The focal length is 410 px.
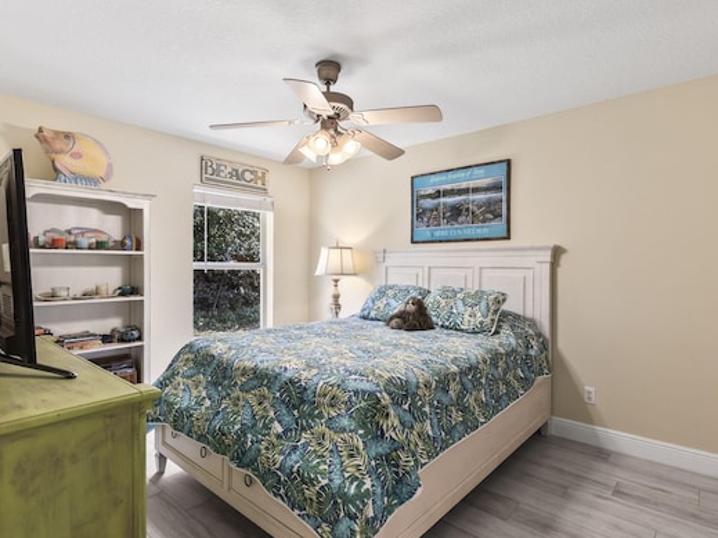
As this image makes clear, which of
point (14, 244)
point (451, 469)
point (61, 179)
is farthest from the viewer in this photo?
point (61, 179)

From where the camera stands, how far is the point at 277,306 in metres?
4.56

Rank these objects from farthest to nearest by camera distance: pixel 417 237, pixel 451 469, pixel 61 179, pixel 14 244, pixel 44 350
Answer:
pixel 417 237 > pixel 61 179 > pixel 451 469 > pixel 44 350 > pixel 14 244

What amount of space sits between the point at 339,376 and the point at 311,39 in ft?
5.58

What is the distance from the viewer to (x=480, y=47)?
221cm

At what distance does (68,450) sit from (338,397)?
948 mm

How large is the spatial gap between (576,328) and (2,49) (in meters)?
3.98

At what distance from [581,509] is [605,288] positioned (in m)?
1.45

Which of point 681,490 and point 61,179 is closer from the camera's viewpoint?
point 681,490

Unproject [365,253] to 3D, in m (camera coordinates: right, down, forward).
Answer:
(0.07, -0.16, 4.29)

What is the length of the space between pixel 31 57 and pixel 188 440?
2.34m

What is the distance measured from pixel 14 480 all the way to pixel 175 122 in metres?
3.18

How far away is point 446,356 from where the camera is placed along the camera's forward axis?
2.17 meters

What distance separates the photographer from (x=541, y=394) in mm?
2932

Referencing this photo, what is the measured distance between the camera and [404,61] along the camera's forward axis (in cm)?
235

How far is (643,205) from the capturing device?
270 cm

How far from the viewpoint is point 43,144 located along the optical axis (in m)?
2.85

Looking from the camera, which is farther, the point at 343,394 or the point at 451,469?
the point at 451,469

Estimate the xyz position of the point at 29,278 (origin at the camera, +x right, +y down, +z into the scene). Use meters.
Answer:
(-0.68, 0.02, 0.84)

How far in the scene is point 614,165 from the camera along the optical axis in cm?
281

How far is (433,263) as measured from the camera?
370 cm

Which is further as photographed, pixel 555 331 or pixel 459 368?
pixel 555 331

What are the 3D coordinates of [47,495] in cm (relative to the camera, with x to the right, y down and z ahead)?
(-58, 42, 76)
